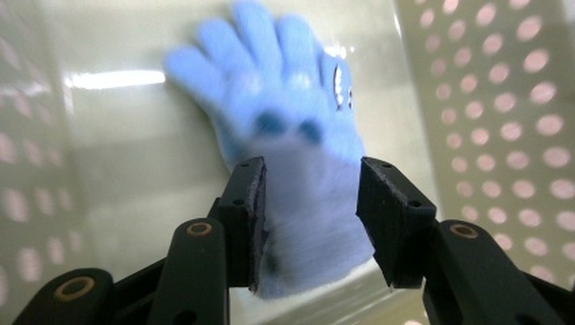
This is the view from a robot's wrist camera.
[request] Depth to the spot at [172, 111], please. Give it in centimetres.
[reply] About 14.1 cm
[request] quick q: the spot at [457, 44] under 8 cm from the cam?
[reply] No
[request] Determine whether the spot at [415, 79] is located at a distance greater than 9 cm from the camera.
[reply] Yes
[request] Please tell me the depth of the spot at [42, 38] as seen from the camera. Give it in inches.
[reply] About 4.7 in
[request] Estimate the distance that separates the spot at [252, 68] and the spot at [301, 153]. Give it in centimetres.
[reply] About 4.5 cm
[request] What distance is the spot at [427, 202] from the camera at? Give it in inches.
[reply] About 2.9 in
